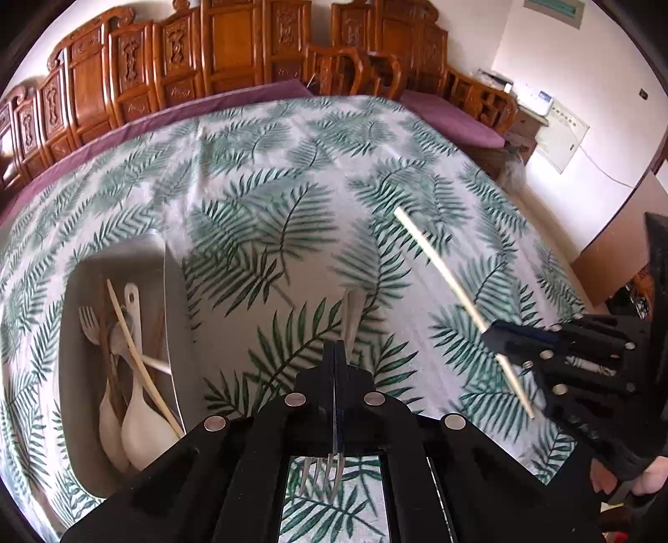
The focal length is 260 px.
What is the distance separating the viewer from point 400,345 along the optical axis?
21.2 cm

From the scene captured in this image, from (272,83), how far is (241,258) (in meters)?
1.084

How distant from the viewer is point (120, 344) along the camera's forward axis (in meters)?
0.162

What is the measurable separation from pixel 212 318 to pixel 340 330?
0.111 meters

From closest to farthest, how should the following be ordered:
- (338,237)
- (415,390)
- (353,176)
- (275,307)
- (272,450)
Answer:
(272,450) < (415,390) < (275,307) < (338,237) < (353,176)

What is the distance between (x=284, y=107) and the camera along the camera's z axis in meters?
0.453

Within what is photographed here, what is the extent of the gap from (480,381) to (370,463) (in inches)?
4.92

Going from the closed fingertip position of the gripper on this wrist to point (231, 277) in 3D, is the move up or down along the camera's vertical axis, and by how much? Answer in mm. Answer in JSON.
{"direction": "up", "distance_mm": 42}

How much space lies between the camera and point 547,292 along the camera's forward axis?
269 mm

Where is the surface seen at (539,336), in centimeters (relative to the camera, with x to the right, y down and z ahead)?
(12.9, 3.2, 12.1)

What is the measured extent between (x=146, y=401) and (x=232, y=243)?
17.4cm

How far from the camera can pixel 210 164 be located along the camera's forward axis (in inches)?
12.61

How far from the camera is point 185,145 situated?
1.148 feet

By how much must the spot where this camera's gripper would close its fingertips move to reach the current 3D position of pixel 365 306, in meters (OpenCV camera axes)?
(0.029, -0.015, 0.097)

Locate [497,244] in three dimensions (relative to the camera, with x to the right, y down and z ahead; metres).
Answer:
(0.227, -0.055, 0.300)

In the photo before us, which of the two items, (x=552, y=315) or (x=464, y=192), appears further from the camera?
(x=464, y=192)

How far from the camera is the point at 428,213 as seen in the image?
310 millimetres

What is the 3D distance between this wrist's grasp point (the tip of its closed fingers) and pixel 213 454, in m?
0.086

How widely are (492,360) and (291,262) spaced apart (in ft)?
0.729

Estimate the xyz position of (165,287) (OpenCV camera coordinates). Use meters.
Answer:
(-0.120, 0.002, 0.155)

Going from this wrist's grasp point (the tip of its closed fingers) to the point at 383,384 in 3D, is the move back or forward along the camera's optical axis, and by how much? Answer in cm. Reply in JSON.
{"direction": "forward", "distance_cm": 6.2}

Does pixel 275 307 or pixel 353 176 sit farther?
pixel 353 176

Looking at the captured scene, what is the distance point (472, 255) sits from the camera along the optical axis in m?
0.280

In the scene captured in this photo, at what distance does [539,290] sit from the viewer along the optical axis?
26.8 cm

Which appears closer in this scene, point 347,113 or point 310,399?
point 310,399

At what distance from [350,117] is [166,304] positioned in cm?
49.7

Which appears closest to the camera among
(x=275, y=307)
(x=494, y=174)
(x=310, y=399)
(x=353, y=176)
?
(x=310, y=399)
